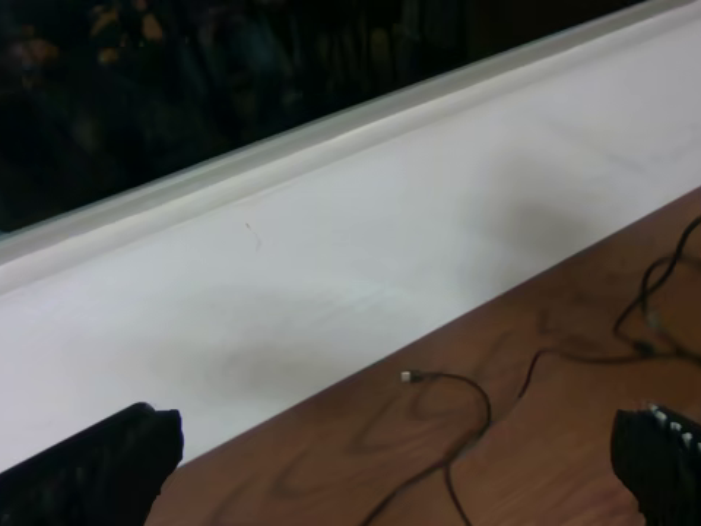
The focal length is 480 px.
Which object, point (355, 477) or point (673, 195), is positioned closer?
point (355, 477)

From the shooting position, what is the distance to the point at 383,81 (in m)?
0.555

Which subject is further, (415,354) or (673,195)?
(673,195)

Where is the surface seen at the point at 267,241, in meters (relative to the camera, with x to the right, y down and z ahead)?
(-0.087, -0.023, 0.522)

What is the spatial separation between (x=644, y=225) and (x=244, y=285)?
2.385ft

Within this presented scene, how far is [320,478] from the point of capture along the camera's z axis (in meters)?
0.623

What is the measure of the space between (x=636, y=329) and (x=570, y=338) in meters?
0.101

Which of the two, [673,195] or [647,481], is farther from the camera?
[673,195]

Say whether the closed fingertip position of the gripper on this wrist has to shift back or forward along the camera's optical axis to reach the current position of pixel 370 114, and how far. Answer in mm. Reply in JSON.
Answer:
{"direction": "forward", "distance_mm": 415}

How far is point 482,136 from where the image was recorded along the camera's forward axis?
565 mm

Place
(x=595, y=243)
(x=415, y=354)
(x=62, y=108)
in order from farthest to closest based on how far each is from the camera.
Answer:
1. (x=595, y=243)
2. (x=415, y=354)
3. (x=62, y=108)

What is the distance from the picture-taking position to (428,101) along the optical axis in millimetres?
514

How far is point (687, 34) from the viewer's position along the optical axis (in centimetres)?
61.6

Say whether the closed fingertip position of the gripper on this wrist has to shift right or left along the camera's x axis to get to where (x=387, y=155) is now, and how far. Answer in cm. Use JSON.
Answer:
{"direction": "right", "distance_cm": 3.3}

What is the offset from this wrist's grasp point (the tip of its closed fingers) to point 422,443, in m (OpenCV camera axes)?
(0.089, 0.207, 0.532)

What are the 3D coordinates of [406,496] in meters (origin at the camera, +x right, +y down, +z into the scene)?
(0.071, 0.290, 0.584)

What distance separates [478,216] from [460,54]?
0.210m

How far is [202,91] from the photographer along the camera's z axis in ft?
1.670

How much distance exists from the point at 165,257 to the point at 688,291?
757 mm

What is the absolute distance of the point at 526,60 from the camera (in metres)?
0.546

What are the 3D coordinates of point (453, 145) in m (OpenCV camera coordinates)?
(0.123, -0.140, 0.554)

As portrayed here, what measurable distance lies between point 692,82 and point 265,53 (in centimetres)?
64.7

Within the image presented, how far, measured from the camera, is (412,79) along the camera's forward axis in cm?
56.8

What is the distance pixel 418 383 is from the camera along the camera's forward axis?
2.277 feet

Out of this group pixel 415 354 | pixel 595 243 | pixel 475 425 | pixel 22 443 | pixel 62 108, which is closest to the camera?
pixel 62 108

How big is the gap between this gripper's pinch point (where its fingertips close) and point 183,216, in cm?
41.9

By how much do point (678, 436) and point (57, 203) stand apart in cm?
51.8
